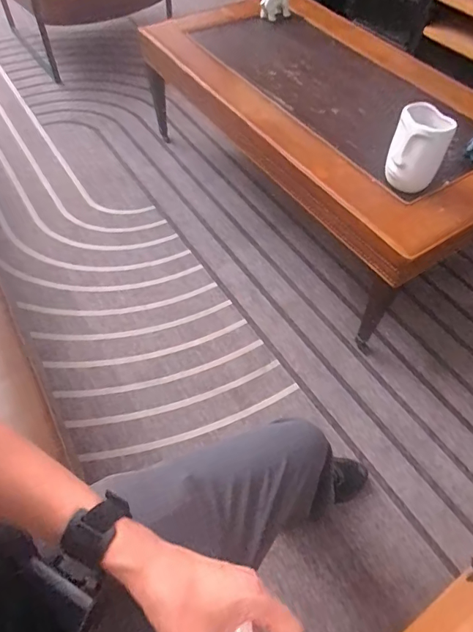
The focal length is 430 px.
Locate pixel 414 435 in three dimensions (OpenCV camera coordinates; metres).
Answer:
(0.507, 0.340, 1.229)

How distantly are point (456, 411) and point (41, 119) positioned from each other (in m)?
2.568

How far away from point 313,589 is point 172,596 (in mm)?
838

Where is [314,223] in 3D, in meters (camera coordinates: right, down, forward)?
(0.279, -0.329, 1.539)

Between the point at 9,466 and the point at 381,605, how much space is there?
971mm

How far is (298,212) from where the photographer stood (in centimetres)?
163.0

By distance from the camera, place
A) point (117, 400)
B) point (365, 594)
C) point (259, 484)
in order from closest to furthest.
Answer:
1. point (259, 484)
2. point (365, 594)
3. point (117, 400)

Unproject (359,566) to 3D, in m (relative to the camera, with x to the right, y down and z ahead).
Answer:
(0.295, 0.597, 1.028)

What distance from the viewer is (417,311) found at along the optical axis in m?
1.382

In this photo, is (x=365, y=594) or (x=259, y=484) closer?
(x=259, y=484)

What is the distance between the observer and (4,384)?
2.708 feet

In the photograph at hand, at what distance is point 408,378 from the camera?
1.333 meters

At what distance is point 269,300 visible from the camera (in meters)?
1.446

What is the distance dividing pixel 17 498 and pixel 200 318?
1.118 m

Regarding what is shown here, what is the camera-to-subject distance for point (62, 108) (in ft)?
8.006

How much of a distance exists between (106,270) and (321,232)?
2.593 ft

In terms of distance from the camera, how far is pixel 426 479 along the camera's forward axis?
114.6cm

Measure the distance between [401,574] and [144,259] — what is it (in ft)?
4.109

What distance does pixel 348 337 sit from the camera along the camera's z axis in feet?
4.638

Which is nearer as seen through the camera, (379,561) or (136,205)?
(379,561)

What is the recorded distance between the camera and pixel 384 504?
110.0 cm

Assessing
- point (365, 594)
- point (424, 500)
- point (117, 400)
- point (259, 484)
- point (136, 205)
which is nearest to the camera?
point (259, 484)

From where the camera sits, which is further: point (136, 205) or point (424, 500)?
point (136, 205)
